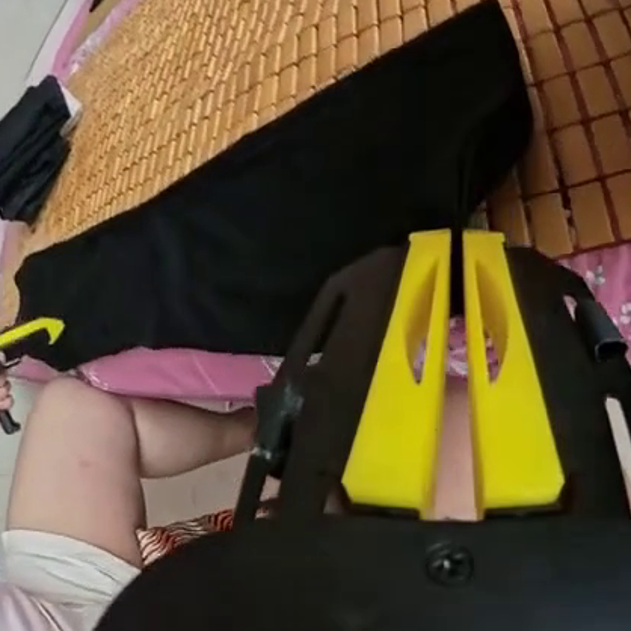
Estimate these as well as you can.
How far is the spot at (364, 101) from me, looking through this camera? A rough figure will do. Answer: 29 centimetres
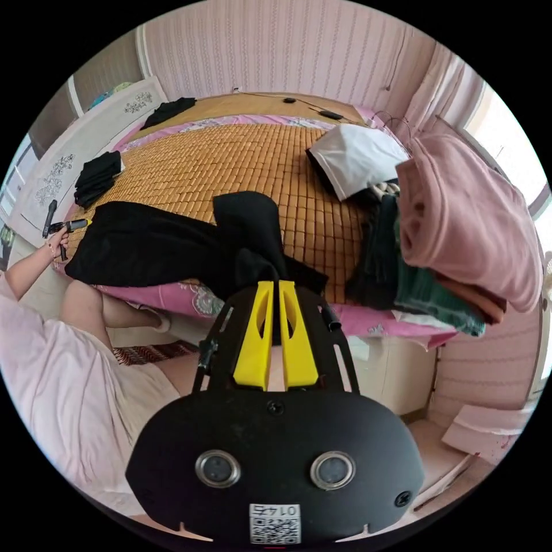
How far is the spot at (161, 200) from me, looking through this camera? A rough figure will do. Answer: 39 centimetres
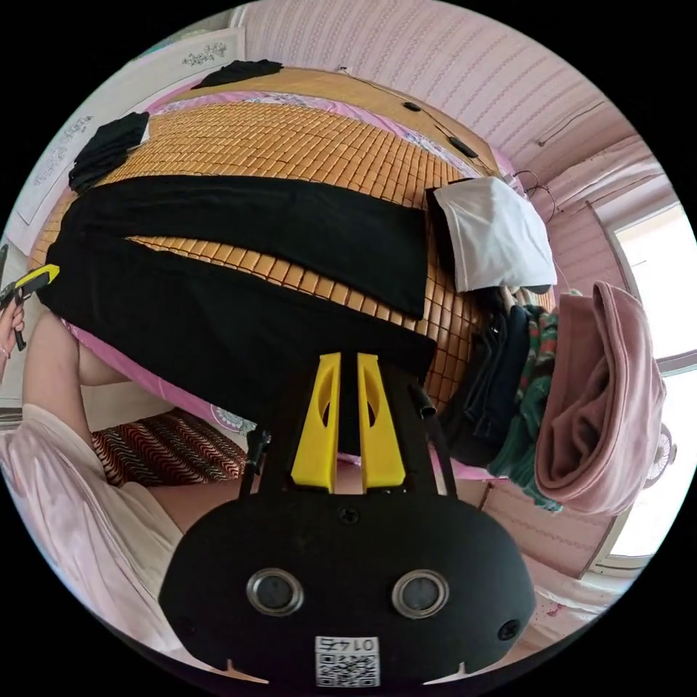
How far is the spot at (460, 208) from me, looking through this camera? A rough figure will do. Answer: 27 centimetres
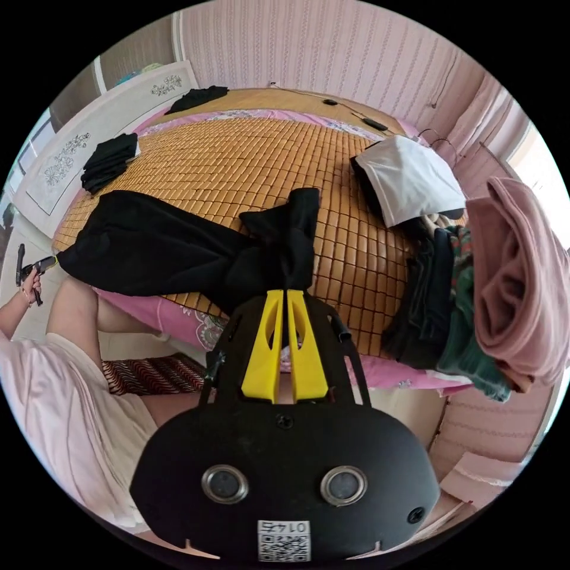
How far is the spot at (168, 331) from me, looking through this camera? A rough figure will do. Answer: 28 centimetres
